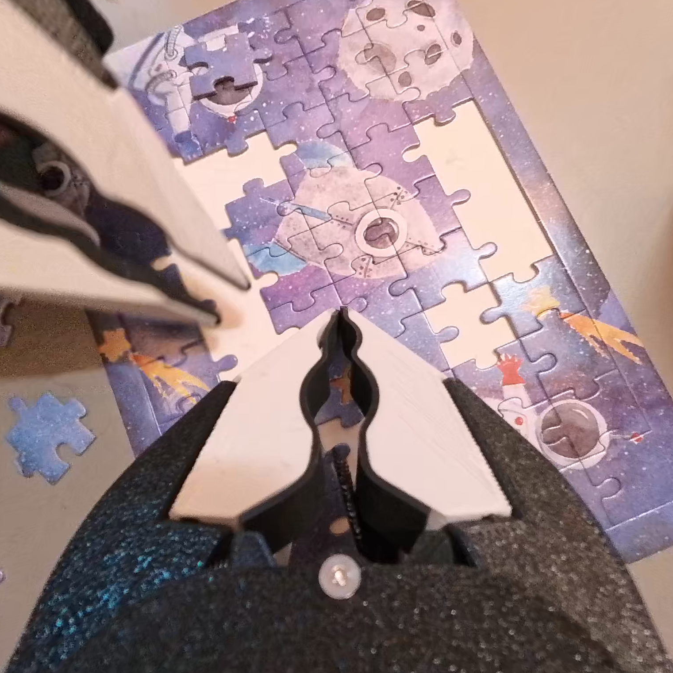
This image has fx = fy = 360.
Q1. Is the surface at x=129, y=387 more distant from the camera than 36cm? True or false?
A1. false

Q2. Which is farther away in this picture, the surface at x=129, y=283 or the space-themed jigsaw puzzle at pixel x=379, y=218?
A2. the space-themed jigsaw puzzle at pixel x=379, y=218

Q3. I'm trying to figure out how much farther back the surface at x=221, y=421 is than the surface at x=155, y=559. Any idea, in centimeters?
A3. approximately 2.6cm

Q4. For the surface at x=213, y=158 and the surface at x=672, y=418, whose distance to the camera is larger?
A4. the surface at x=213, y=158

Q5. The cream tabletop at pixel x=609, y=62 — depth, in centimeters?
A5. approximately 16.6cm

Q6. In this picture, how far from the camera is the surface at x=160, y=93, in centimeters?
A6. approximately 18.0cm

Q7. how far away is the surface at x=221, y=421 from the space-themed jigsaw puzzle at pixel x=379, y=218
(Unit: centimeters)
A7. approximately 11.8cm

